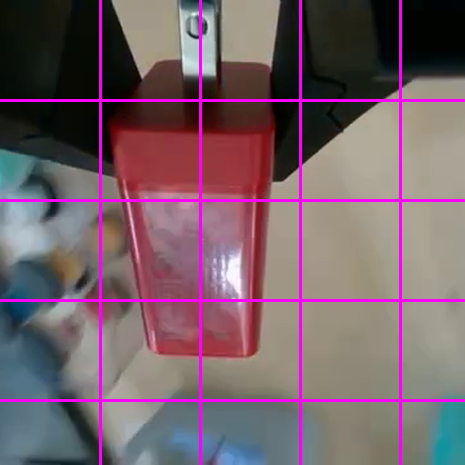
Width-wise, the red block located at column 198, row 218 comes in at twenty-seven millimetres.
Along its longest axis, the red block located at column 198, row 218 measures fifty-four millimetres.
